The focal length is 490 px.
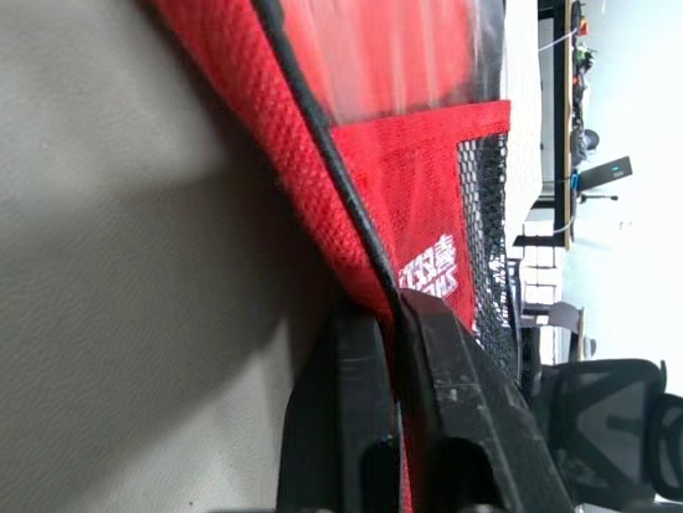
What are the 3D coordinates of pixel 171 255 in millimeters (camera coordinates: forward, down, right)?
(81, 0, -28)

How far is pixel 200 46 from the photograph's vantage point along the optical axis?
7.1 centimetres

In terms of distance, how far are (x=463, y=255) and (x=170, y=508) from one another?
4.70 inches

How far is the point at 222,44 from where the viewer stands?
0.066 m

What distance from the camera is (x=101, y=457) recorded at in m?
0.074

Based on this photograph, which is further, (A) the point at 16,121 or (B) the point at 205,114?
(B) the point at 205,114

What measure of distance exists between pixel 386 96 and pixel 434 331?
70 mm

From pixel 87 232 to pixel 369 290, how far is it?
0.043 m

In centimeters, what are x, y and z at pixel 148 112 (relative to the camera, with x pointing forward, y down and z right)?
(7.5, -2.2, -3.0)

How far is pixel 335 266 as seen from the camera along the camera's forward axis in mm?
80

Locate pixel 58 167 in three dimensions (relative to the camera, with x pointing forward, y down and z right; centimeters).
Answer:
(6.5, -1.2, -3.8)

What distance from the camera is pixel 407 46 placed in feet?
0.443

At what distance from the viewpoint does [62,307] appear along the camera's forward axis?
0.219ft

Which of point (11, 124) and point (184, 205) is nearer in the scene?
point (11, 124)

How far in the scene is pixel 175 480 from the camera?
8.7 centimetres

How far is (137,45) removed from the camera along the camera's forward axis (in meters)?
0.072

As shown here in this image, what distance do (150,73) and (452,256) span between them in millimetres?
111

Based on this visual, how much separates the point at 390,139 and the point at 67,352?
83 mm

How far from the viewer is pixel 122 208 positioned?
7.3 centimetres

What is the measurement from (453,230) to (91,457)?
12.0 cm
